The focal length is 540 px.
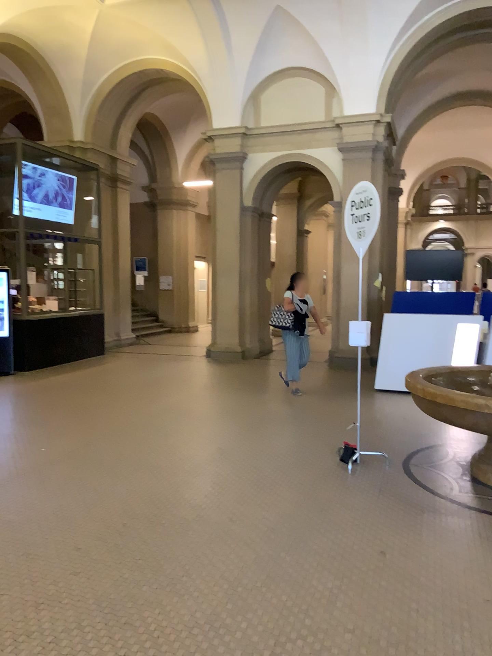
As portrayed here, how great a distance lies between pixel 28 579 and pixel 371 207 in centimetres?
364

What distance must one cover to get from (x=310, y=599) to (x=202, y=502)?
1305 millimetres

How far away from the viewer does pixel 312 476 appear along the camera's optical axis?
4.36 metres

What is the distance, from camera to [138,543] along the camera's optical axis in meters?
3.27

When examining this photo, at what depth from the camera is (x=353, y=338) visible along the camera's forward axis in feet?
15.2

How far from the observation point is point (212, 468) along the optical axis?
4535 mm

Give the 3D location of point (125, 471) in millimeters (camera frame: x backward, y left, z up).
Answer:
(-4449, 975, -1231)

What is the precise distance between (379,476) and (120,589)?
231cm

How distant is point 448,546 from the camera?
328 centimetres

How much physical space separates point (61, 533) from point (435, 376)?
9.76ft

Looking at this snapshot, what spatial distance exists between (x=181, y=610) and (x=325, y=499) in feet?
5.15

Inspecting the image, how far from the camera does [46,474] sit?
4.35 meters

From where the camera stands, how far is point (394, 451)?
4.86 metres

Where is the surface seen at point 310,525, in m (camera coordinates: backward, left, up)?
(-3.52, -0.42, -1.32)

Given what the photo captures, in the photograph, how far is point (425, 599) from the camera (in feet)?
8.96

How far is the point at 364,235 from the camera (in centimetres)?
465

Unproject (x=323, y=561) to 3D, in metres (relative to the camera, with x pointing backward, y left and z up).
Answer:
(-3.09, -0.44, -1.36)
